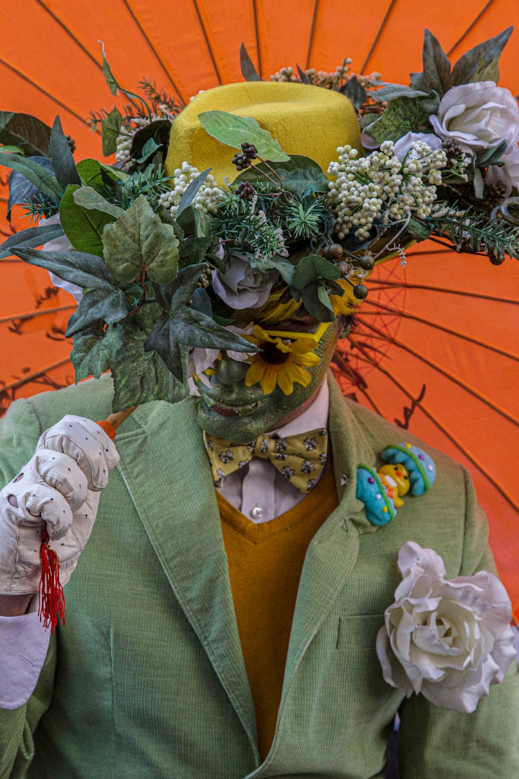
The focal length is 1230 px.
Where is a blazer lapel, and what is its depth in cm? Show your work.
Pixel: (188, 534)
Endpoints: (148, 406), (254, 748)
Apparent size = sqrt((254 - 148)^2 + (748 - 406)^2) = 358 px
Physical size: about 36.6 cm
Depth = focal length * physical size / apparent size = 1230 * 36.6 / 358 = 125.7 cm
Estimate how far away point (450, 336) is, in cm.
130.5
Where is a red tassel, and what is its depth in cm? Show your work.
Pixel: (50, 587)
Endpoints: (46, 530), (53, 631)
Apparent size = sqrt((53 - 46)^2 + (631 - 530)^2) = 101 px
Physical size: about 8.2 cm
Depth = focal length * physical size / apparent size = 1230 * 8.2 / 101 = 99.9 cm
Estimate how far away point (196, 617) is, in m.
1.230
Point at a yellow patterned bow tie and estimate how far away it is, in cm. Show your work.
Pixel: (277, 451)
Endpoints: (207, 453), (325, 457)
Apparent size = sqrt((325 - 207)^2 + (457 - 453)^2) = 118 px
Physical size: about 12.7 cm
Depth = focal length * physical size / apparent size = 1230 * 12.7 / 118 = 132.4 cm
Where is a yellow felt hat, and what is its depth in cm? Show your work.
Pixel: (275, 113)
Endpoints: (170, 136), (354, 113)
Apparent size = sqrt((354 - 170)^2 + (136 - 113)^2) = 185 px
Physical size: about 17.2 cm
Depth = focal length * physical size / apparent size = 1230 * 17.2 / 185 = 114.4 cm
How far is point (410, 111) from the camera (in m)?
1.167
